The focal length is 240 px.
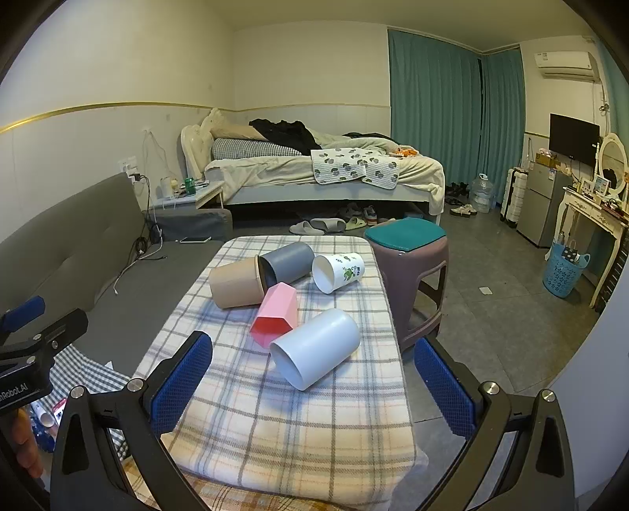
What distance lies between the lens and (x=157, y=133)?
1.244 meters

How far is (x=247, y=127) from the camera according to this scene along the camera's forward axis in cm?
190.1

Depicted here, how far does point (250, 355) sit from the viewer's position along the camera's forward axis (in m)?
0.323

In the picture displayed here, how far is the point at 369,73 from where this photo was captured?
7.983 ft

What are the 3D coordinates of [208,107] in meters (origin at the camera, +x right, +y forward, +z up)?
(-1.096, 1.937, 1.615)

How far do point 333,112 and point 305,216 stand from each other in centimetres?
172.5

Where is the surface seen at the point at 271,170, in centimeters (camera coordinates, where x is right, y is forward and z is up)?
(-32.9, 175.1, 72.3)

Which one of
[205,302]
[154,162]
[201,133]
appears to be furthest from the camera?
[201,133]

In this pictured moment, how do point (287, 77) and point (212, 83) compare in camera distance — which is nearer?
point (212, 83)

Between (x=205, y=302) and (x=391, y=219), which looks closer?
(x=205, y=302)

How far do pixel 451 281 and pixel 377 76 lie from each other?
2.868 meters

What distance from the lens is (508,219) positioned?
6.680 feet

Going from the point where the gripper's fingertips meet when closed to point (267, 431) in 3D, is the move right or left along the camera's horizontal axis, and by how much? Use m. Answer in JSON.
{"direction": "left", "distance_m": 0.055}

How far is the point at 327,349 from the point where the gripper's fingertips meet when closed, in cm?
15.0

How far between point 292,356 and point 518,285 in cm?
167.9

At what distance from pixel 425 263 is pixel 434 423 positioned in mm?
551

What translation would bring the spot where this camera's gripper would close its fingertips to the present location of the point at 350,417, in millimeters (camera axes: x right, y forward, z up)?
(41, 108, -141)

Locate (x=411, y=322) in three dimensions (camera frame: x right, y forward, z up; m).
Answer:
(0.437, 1.009, -0.262)

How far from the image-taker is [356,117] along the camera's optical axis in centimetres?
276.6

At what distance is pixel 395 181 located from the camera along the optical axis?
1.717 metres

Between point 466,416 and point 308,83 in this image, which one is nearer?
point 466,416

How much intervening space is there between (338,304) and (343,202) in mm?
1819

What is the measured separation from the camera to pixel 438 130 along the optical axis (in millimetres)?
2784

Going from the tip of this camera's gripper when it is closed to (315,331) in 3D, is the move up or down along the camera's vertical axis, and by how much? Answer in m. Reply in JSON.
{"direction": "down", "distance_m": 0.042}

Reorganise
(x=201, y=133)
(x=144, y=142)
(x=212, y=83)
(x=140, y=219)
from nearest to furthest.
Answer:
1. (x=140, y=219)
2. (x=144, y=142)
3. (x=201, y=133)
4. (x=212, y=83)

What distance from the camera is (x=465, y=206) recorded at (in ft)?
7.780

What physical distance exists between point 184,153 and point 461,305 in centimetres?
217.1
